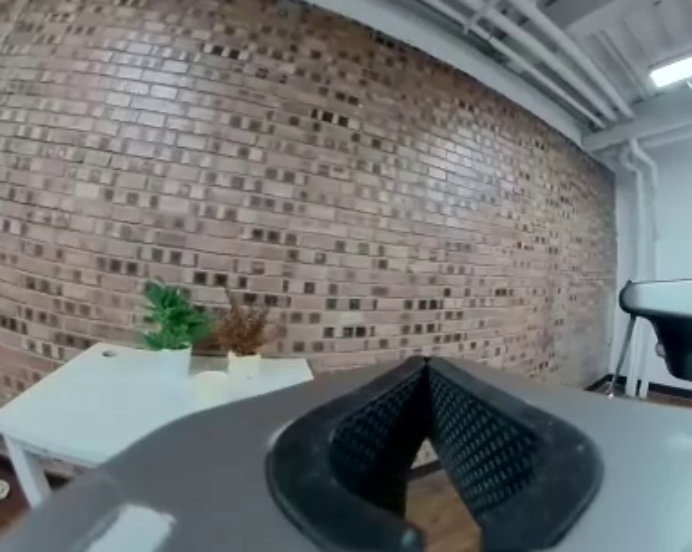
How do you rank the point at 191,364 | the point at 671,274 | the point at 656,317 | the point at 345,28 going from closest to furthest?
the point at 656,317 < the point at 191,364 < the point at 345,28 < the point at 671,274

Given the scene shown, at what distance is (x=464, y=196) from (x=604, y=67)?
6.236 ft

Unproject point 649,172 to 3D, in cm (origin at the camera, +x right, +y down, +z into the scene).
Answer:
(271.1, -86.2, 138.6)

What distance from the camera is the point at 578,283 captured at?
5.550 ft

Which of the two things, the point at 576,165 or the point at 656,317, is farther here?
the point at 576,165

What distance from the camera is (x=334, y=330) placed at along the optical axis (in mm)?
1164

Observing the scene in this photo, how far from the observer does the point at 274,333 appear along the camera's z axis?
3.604 ft

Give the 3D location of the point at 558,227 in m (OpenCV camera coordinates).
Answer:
(1.538, -0.322, 1.576)

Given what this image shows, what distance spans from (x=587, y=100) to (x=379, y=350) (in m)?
2.373

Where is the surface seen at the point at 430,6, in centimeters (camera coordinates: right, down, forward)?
(39.9, -158.6, 108.8)

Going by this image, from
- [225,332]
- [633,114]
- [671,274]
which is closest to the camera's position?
[225,332]

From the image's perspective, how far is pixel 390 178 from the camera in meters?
1.177

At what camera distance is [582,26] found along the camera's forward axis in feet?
2.586

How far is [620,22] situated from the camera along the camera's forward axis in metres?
0.728

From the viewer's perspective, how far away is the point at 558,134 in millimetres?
1551

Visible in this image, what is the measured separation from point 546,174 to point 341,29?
1645 millimetres

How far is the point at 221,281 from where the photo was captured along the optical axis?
40.46 inches

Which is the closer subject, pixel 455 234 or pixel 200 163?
pixel 200 163

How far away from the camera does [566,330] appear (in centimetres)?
166.6

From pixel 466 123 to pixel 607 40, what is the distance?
4.840 feet

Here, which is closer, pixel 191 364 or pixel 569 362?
pixel 191 364

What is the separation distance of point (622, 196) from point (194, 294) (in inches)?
141.89

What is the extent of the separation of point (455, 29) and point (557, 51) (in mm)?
675
